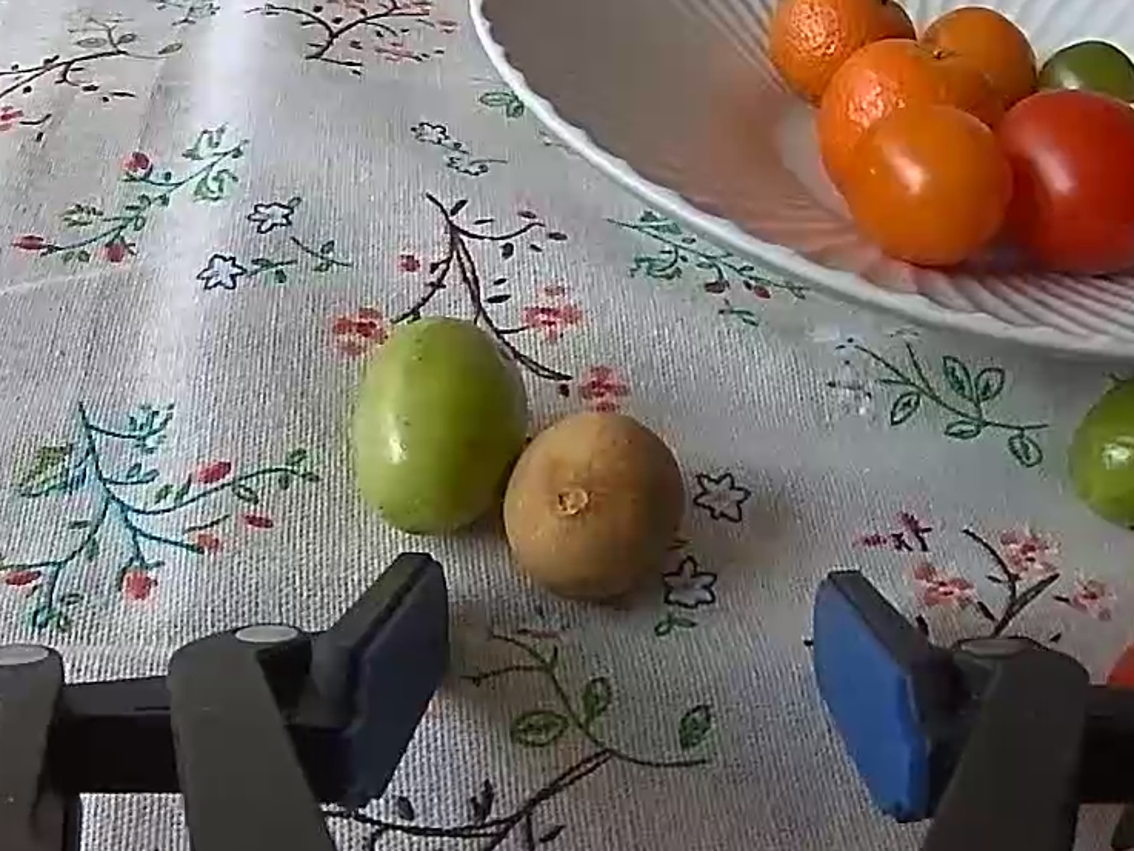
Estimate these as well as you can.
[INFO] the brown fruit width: 2.6 cm
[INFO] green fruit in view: Yep
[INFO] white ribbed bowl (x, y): x=603, y=28
